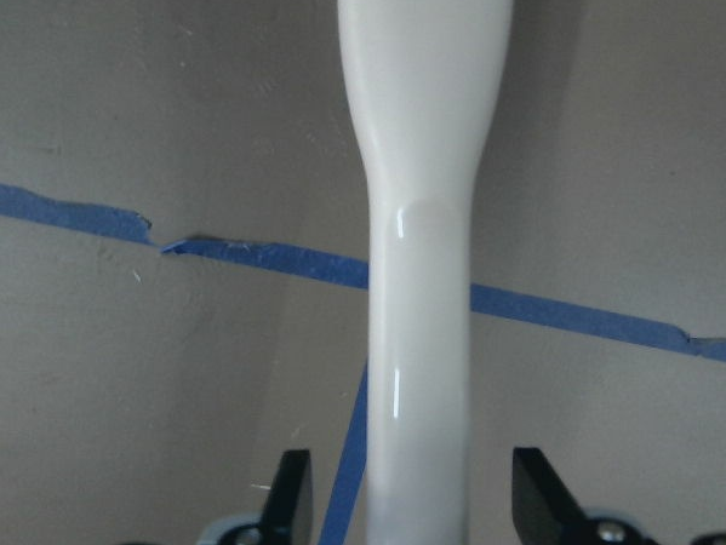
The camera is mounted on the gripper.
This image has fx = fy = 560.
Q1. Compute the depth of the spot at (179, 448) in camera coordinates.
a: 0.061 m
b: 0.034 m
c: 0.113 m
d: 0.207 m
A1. d

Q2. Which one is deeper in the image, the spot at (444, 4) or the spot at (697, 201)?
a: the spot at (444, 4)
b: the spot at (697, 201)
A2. b

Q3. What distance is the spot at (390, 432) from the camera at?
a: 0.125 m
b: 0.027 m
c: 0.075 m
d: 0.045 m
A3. a

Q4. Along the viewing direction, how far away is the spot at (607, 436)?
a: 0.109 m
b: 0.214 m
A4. b

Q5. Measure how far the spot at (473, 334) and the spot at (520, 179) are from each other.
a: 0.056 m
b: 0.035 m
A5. a

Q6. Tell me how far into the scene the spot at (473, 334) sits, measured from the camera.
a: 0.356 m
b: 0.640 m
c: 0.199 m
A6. c

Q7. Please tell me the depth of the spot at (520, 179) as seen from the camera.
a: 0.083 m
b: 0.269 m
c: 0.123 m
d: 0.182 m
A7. d

